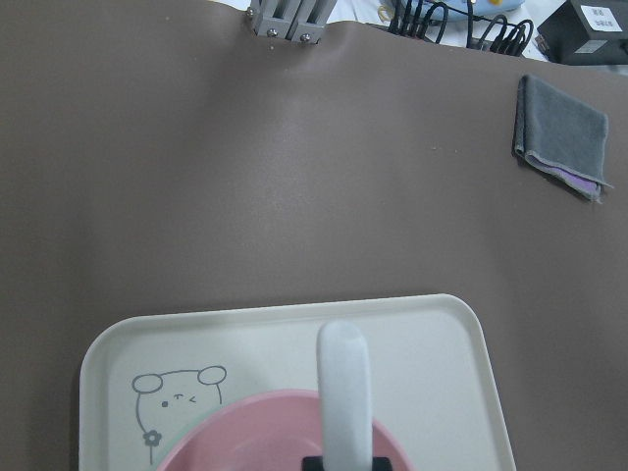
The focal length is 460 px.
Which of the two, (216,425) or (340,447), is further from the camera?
(216,425)

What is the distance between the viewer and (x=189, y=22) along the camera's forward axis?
40.2 centimetres

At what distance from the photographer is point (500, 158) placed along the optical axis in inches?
19.27

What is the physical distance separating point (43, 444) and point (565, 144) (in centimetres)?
56.4

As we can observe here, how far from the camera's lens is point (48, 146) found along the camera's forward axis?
1.060 feet

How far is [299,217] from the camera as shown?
37.7 cm

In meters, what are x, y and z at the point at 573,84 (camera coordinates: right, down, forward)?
(0.334, -0.198, 0.587)

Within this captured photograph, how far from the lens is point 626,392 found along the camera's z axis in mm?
443

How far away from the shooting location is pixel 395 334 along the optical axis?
37.1cm

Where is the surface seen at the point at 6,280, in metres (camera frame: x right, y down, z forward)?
(-0.194, 0.026, 0.286)

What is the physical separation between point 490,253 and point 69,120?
37.8 centimetres

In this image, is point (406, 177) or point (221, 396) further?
point (406, 177)

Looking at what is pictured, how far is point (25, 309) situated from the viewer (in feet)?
0.93

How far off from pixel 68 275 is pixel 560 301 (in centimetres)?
43.5

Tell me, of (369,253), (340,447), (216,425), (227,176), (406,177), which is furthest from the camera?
(406,177)

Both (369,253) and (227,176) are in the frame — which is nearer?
(227,176)

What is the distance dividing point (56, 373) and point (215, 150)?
195mm

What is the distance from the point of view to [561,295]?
45.4 centimetres

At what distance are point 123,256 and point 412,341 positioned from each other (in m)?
0.23

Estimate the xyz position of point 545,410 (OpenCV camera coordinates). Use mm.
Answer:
(203, 152, 401)

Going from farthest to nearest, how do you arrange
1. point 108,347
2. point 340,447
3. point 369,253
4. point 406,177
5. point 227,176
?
point 406,177 > point 369,253 > point 227,176 > point 108,347 > point 340,447

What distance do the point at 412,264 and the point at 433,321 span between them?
0.170 feet

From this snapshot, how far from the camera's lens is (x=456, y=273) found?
417 mm
